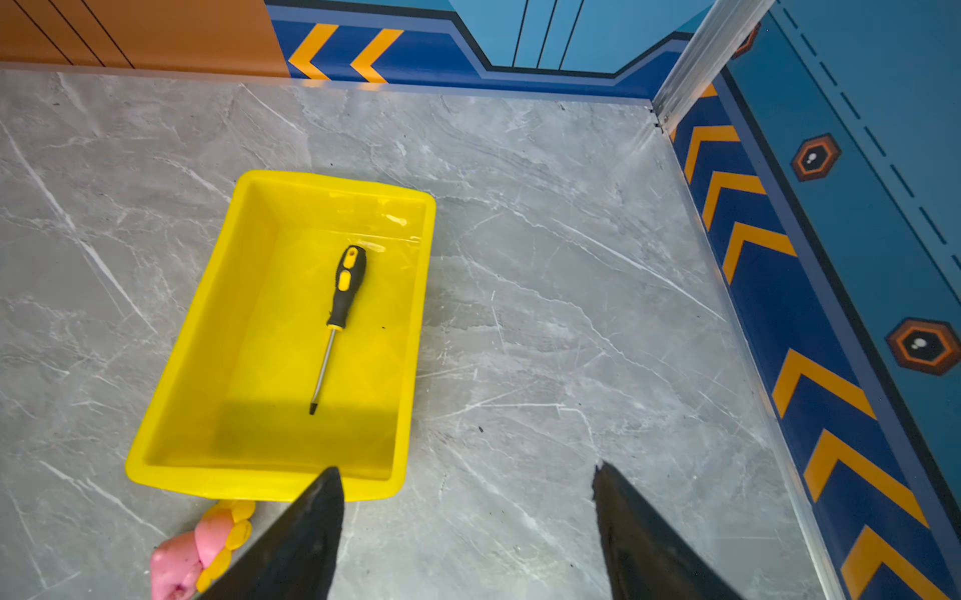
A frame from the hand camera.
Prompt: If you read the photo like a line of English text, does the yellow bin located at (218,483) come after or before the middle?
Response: Before

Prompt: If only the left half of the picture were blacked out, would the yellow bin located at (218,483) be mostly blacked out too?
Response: Yes

